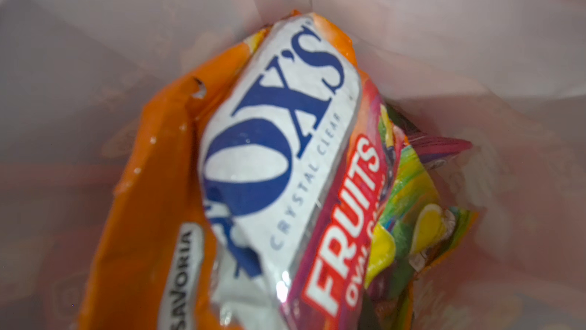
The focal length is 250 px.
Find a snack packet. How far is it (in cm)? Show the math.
Pixel: (262, 166)
Endpoints: (122, 175), (372, 237)
Size in the image = sqrt((372 - 122)**2 + (237 - 175)**2) = 258 px
True size ~ 6.6 cm
Depth = focal length * true size / size in the image = 250 * 6.6 / 258 = 6.4 cm
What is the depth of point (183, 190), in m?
0.068
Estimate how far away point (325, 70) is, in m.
0.080
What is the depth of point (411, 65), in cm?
10.6
